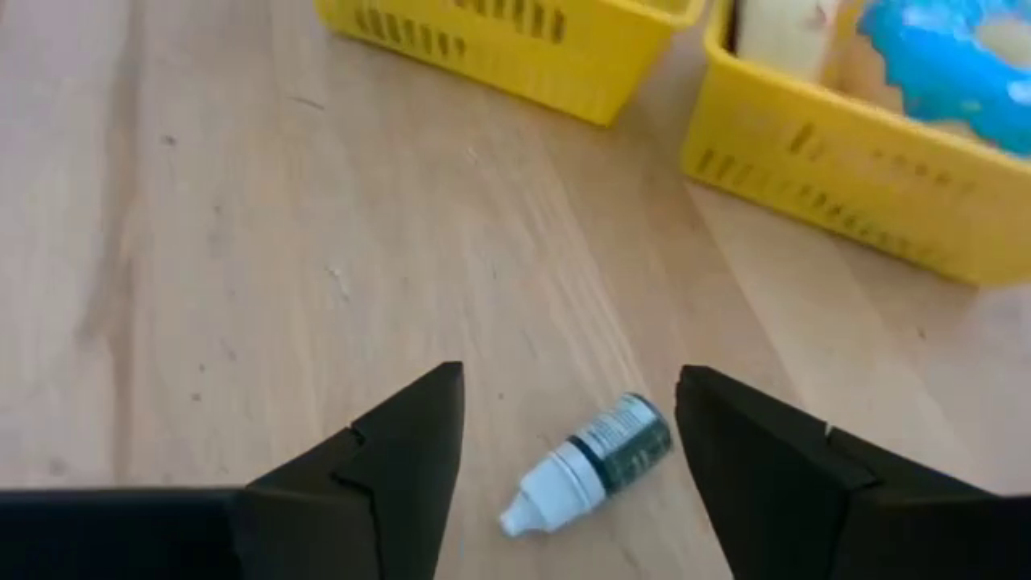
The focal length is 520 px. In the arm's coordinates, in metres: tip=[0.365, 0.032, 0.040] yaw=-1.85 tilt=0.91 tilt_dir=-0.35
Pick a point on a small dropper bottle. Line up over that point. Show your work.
Small dropper bottle: at (617, 448)
Where the gripper would land: (542, 437)
Gap right in the image ≈ 0.016 m
Gap up in the image ≈ -0.007 m
Image right, in the arm's axes = (cos(yaw), sin(yaw)) = (cos(-1.85), sin(-1.85)) = (-0.276, -0.961)
Image up, in the arm's axes = (-sin(yaw), cos(yaw)) = (0.961, -0.276)
Move = gap right × image right + gap up × image up = 0.016 × (-0.276, -0.961) + (-0.007) × (0.961, -0.276) = (-0.011, -0.013) m
New position = tip + move = (0.365, 0.032) + (-0.011, -0.013) = (0.354, 0.019) m
Distance to move = √((-0.011)² + (-0.013)²) = 0.017 m
Lined up to begin with (within 0.02 m)? 0.017 < 0.02, so yes
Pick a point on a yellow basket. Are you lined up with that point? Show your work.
Yellow basket: at (564, 50)
Where the gripper would land: (542, 437)
Gap right in the image ≈ 0.005 m
Gap up in the image ≈ 0.119 m
Image right, in the arm's axes = (cos(yaw), sin(yaw)) = (cos(-1.85), sin(-1.85)) = (-0.276, -0.961)
Image up, in the arm's axes = (-sin(yaw), cos(yaw)) = (0.961, -0.276)
Move = gap right × image right + gap up × image up = 0.005 × (-0.276, -0.961) + 0.119 × (0.961, -0.276) = (0.113, -0.038) m
New position = tip + move = (0.365, 0.032) + (0.113, -0.038) = (0.478, -0.006) m
Distance to move = √(0.113² + (-0.038)²) = 0.119 m
Lined up (within 0.02 m)? 0.119 ≥ 0.02, so no
